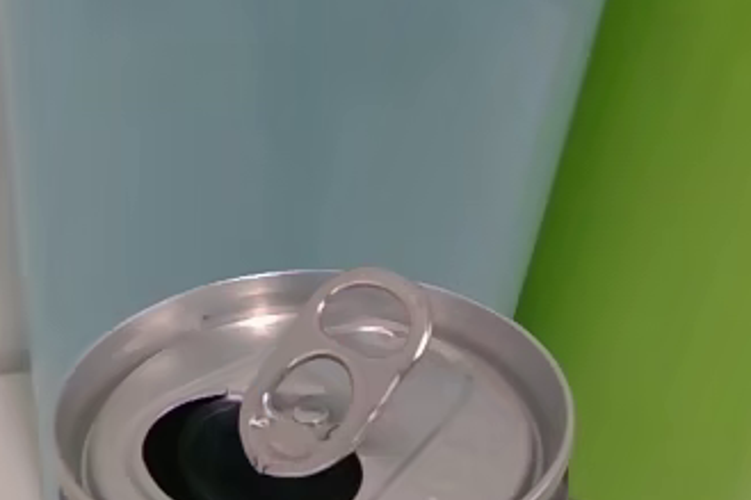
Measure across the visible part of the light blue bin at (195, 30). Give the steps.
Actual span ≈ 13.9 cm
Opposite edges: (11, 114), (587, 53)
Span in pixels = sqrt((587 - 11)^2 + (114 - 53)^2) = 579 px
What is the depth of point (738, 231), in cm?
27.0
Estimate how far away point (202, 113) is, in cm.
18.5
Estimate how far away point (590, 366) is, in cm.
31.0
